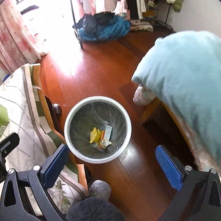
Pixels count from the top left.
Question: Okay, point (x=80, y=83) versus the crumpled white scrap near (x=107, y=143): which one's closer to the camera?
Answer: the crumpled white scrap near (x=107, y=143)

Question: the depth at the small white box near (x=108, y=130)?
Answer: 581 mm

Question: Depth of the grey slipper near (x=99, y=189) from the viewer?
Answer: 442 mm

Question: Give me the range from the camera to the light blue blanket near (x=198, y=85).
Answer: 129 mm

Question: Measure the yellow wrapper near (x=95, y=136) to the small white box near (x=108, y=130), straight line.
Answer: 83 mm

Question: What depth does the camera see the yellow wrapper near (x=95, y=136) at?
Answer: 541 mm

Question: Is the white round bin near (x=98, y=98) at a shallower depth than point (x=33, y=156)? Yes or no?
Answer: no

